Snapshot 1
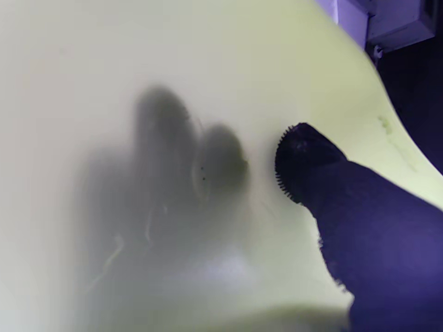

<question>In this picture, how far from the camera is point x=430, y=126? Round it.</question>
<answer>Maybe 1.9 m.</answer>
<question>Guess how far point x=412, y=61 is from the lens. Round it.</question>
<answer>2.0 m or so.</answer>
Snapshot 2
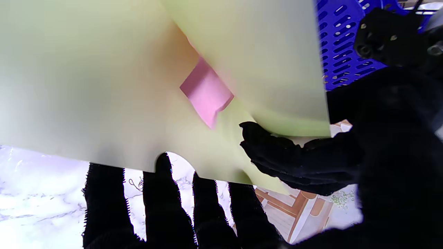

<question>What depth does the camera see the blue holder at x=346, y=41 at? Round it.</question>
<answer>About 0.4 m.</answer>
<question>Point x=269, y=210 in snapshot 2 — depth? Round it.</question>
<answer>That's 0.6 m.</answer>
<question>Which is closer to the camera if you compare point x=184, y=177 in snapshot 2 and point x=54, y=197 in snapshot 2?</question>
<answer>The nearer one is point x=54, y=197 in snapshot 2.</answer>
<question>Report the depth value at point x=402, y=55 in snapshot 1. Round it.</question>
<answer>Roughly 2.0 m.</answer>
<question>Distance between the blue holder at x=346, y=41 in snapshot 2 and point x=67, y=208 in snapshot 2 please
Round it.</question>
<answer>The distance is about 0.5 m.</answer>
